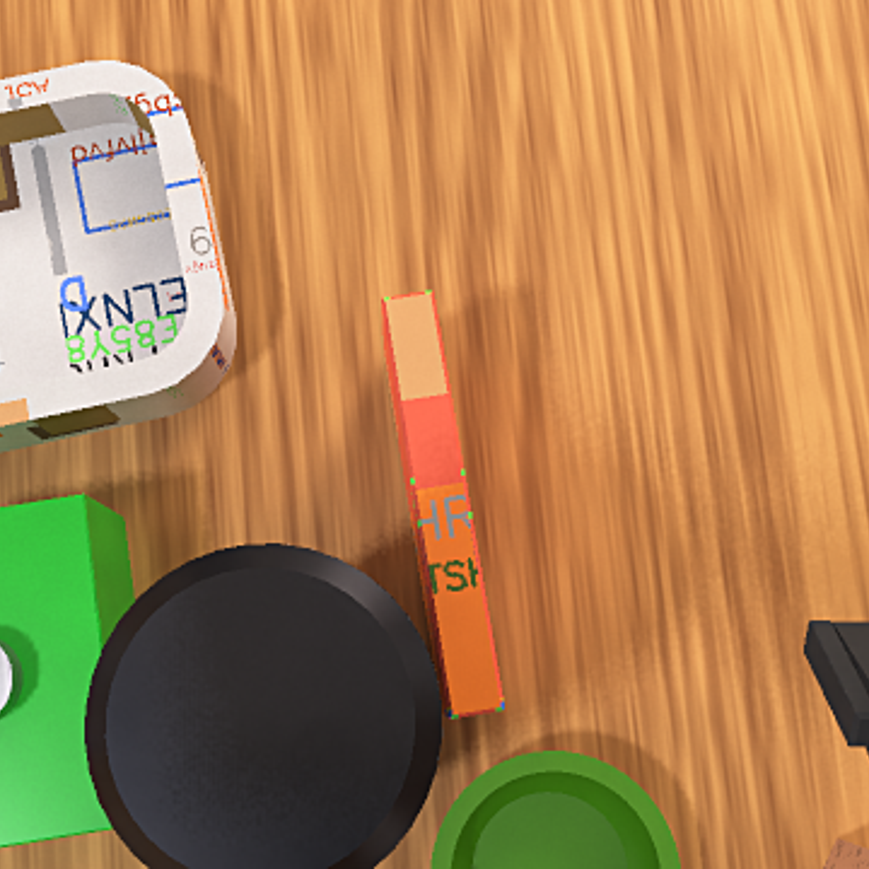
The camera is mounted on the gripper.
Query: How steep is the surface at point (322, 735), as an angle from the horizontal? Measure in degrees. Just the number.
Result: 0
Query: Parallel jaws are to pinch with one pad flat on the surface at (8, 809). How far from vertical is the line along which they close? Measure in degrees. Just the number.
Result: 0
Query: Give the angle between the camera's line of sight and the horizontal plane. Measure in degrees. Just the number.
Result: 79
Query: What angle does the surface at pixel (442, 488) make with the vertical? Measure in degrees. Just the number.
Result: 90
